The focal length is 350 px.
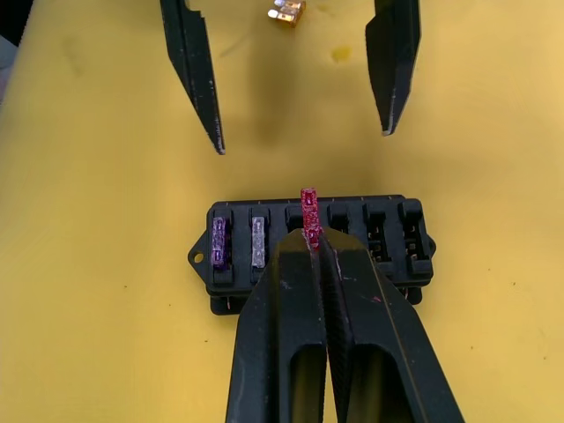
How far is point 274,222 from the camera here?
0.142 metres

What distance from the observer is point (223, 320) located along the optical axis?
155mm

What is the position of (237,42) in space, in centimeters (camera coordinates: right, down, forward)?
(-2.6, -9.8, 20.1)

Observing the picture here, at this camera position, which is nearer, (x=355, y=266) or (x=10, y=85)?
(x=355, y=266)

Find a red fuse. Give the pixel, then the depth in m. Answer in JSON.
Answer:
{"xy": [307, 206], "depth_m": 0.108}

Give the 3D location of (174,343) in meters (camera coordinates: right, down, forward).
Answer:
(-0.047, 0.059, 0.150)

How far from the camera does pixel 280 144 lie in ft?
0.594

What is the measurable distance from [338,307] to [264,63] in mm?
169

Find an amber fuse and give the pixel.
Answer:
[287, 10]

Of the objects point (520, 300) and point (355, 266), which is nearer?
point (355, 266)

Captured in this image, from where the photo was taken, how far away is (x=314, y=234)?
0.094 m

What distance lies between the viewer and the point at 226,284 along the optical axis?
5.29 inches

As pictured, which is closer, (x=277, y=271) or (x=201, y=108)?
(x=277, y=271)

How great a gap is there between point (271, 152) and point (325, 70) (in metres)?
0.062

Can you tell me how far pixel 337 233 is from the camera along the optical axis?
3.69 inches

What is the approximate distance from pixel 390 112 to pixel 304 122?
52 mm

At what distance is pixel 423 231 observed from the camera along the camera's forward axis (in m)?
0.139

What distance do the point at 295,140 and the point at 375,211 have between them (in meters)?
0.064

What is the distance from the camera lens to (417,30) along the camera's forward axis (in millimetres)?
137
